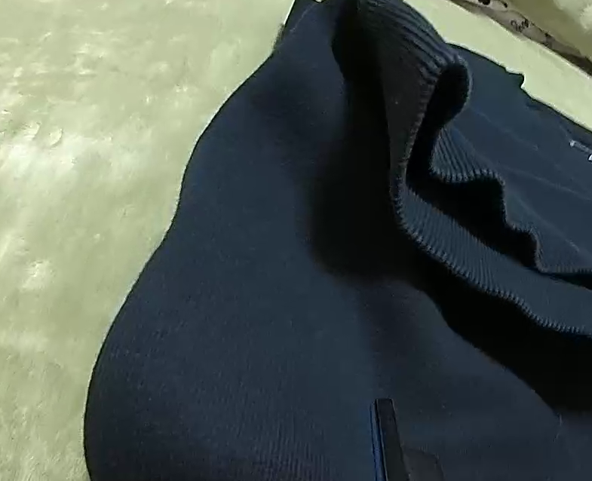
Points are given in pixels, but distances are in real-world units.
Input: how far point (7, 116) from point (135, 91)
Round it. Answer in a sentence.
Output: I get 7 centimetres.
Input: how far point (1, 464) from point (463, 327)
Round it. Answer in a sentence.
Output: I get 17 centimetres.
Input: how far point (148, 246) from point (529, 43)
Round it. Answer in a sentence.
Output: I get 63 centimetres.
